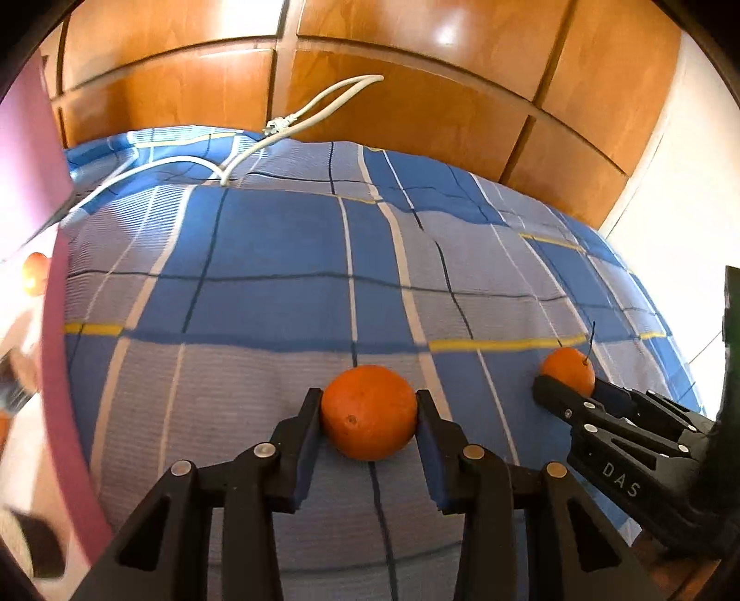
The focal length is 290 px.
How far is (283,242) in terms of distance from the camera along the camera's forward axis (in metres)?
0.183

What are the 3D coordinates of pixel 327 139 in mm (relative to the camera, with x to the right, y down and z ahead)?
(-54, -249, 328)

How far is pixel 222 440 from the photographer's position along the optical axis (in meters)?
0.102

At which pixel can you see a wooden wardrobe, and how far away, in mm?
[416, 107], 305 mm

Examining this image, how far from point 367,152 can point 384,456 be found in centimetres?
35.2

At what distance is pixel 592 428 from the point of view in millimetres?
84

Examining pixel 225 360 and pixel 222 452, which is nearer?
pixel 222 452

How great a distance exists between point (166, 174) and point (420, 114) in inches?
13.00

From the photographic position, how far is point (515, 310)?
200 millimetres

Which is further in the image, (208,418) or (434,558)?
(208,418)

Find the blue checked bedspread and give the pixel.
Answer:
(287, 259)

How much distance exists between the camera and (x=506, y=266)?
236 millimetres

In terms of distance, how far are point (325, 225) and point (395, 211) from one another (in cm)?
7.5

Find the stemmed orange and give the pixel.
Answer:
(568, 372)

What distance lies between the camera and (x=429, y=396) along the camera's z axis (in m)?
0.112

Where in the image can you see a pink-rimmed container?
[60, 370]

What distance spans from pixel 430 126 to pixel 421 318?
324 millimetres

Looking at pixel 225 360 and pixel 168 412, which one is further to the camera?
pixel 225 360

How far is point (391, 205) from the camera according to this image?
0.248 metres

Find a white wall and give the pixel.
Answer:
[685,208]

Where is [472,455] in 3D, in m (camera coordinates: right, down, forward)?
(0.031, 0.039, 0.073)

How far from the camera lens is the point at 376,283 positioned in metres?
0.181

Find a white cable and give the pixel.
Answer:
(259, 144)
